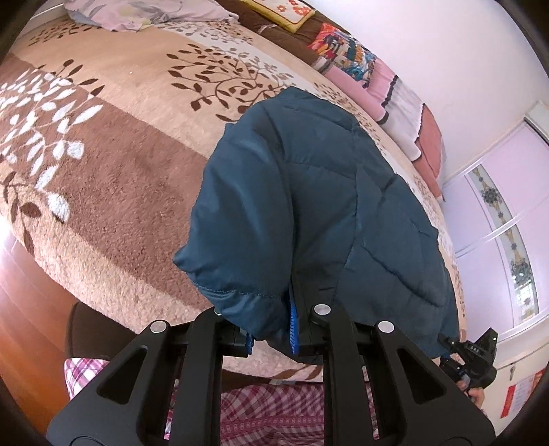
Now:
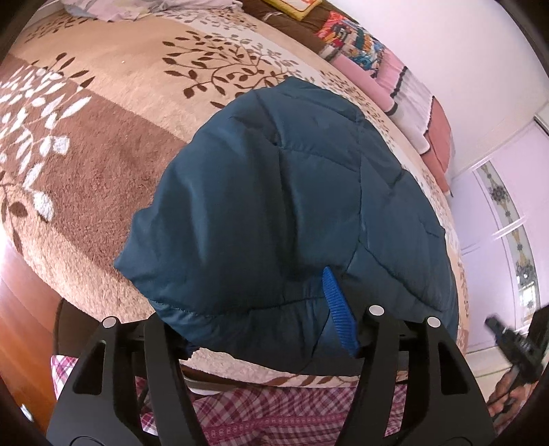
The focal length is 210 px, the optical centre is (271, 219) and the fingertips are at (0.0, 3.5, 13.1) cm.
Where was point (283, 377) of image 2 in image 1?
[291, 370]
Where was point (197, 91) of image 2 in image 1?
[203, 104]
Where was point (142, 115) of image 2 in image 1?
[154, 125]
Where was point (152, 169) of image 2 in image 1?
[166, 176]
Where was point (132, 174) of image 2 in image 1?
[148, 180]
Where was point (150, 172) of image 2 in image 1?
[164, 179]
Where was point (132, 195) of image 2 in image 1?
[148, 199]
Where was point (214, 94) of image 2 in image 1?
[219, 107]
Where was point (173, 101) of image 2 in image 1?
[182, 113]
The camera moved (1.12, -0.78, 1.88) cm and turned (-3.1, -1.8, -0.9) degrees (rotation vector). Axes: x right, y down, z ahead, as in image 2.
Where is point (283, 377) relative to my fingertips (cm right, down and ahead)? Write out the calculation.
Same point in image 1: (291, 370)
Lens distortion: too large to triangulate
Estimated depth: about 15.0 cm
Right of the camera: about 1.2 cm
Down from the camera: about 14.3 cm
Offset = (right, down, depth) - fingertips = (1.2, 14.3, 15.0) - (0.0, 3.5, 13.1) = (1.2, 10.8, 1.9) cm
Between the fingers? no
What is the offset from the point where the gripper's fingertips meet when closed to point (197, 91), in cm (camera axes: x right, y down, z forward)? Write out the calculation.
Same point in image 1: (203, 104)
Lens distortion: too large to triangulate
Estimated depth: about 21.1 cm
Right of the camera: about -9.1 cm
Down from the camera: about -15.8 cm
Offset = (right, down, depth) - fingertips = (-9.1, -15.8, 21.1) - (0.0, 3.5, 13.1) = (-9.1, -19.3, 8.0) cm
Between the fingers? no
